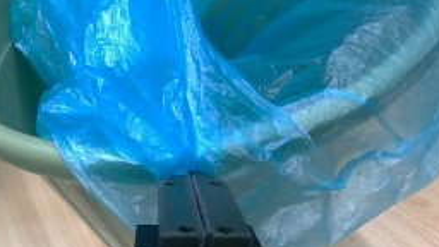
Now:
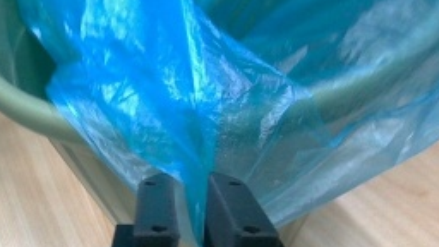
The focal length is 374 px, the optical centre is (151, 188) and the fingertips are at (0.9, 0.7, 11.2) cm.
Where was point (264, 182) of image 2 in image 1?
[265, 208]
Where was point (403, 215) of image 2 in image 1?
[405, 226]
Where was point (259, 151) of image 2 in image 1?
[256, 179]
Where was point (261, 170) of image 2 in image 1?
[260, 196]
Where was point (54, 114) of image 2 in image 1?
[40, 147]
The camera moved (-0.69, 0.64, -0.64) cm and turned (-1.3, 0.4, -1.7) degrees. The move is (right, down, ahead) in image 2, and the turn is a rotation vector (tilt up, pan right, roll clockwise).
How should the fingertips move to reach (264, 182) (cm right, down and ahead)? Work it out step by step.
In image 1: (265, 208)
Lens distortion: small
Without the rotation = (265, 208) rotated by (1.3, -0.4, 1.7) degrees = (262, 203)
Shift in y = 203 − 182 = 21 px
Pixels from centre = 203 − 188 = 15 px
Depth = (focal length × move down − pixels from centre × move ahead) ÷ shift = (374 × 0.64 − 15 × (-0.64)) ÷ 21 = (239.36 − (-9.6)) ÷ 21 = 248.96 ÷ 21 = 11.9 cm
Right of the camera = (x − centre x) × depth ÷ focal length = (264 − 151) × 11.9 ÷ 374 = 3.6 cm
Down from the camera = (y − centre y) × depth ÷ focal length = (182 − 188) × 11.9 ÷ 374 = -0.2 cm
Offset = (right, down, depth) − fingertips = (3.6, -0.2, 11.9) − (0.9, 0.7, 11.2) = (2.7, -0.9, 0.7) cm
Between the fingers? maybe
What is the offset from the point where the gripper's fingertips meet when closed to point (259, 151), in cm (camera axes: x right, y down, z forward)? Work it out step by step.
In image 1: (256, 179)
Lens distortion: small
Without the rotation = (256, 179) rotated by (1.3, -0.4, 1.7) degrees = (254, 174)
Shift in y = 174 − 151 = 23 px
Pixels from centre = 174 − 188 = -14 px
Depth = (focal length × move down − pixels from centre × move ahead) ÷ shift = (374 × 0.64 − (-14) × (-0.64)) ÷ 23 = (239.36 − 8.96) ÷ 23 = 230.4 ÷ 23 = 10.0 cm
Right of the camera = (x − centre x) × depth ÷ focal length = (259 − 151) × 10.0 ÷ 374 = 2.9 cm
Down from the camera = (y − centre y) × depth ÷ focal length = (151 − 188) × 10.0 ÷ 374 = -1.0 cm
Offset = (right, down, depth) − fingertips = (2.9, -1.0, 10.0) − (0.9, 0.7, 11.2) = (2.0, -1.7, -1.2) cm
Between the fingers? no
